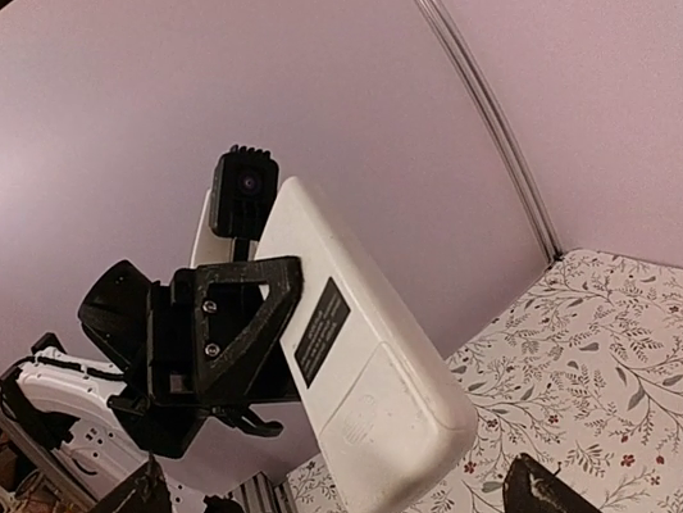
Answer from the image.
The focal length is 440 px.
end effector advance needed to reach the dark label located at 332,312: 55 millimetres
